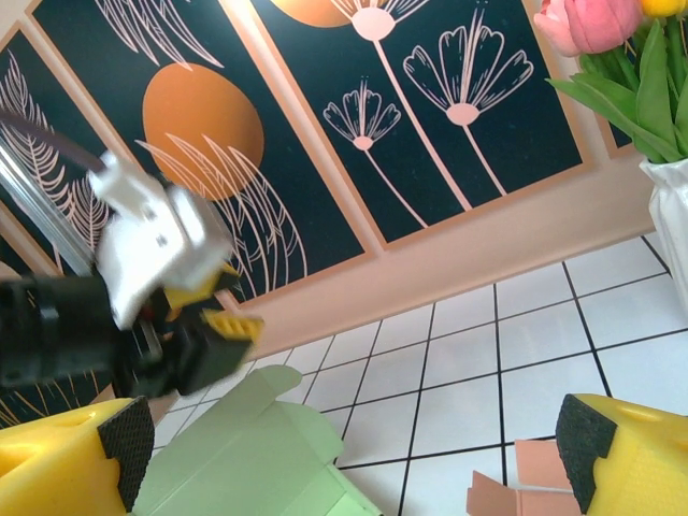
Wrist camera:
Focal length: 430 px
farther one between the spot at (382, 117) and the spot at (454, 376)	the spot at (382, 117)
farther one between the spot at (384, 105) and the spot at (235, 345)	the spot at (384, 105)
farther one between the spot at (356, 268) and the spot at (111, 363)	the spot at (356, 268)
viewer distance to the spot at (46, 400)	30.9 in
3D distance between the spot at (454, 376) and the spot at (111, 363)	15.4 in
